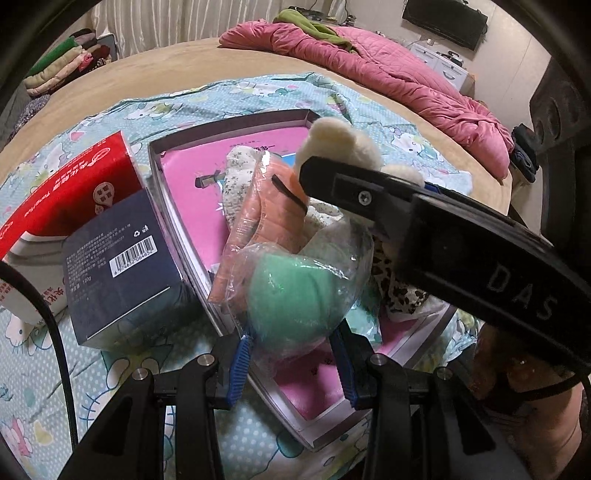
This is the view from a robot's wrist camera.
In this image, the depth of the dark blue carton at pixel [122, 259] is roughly 3.7 inches.
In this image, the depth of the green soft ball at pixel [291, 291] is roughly 3.4 inches.
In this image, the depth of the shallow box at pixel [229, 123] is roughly 9.2 inches.
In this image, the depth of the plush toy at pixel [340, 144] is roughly 3.3 inches.
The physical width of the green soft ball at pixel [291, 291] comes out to 1.4 inches.
